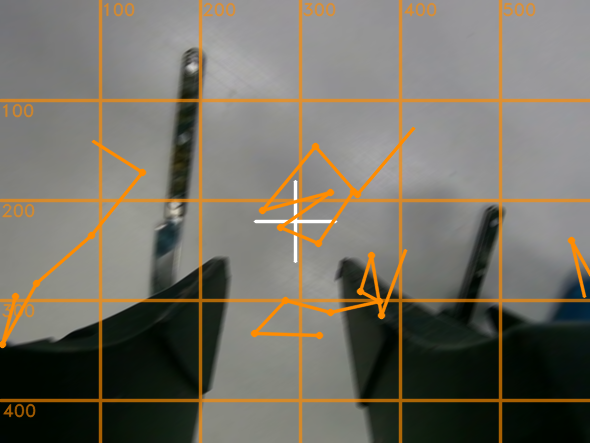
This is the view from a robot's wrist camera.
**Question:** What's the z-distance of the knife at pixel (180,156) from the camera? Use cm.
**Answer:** 25

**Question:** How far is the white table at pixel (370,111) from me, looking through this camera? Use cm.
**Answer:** 27

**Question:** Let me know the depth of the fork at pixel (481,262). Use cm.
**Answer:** 31

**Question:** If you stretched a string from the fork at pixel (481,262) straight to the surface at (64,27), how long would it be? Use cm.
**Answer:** 35

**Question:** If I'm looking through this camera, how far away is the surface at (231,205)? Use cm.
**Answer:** 27

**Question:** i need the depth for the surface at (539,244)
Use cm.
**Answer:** 32

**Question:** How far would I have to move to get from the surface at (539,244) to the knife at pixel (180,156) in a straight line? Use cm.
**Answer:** 31

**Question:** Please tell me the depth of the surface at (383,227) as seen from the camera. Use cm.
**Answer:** 29

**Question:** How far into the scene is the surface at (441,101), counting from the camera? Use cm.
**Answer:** 27

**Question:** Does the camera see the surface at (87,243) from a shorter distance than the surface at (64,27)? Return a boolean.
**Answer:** False

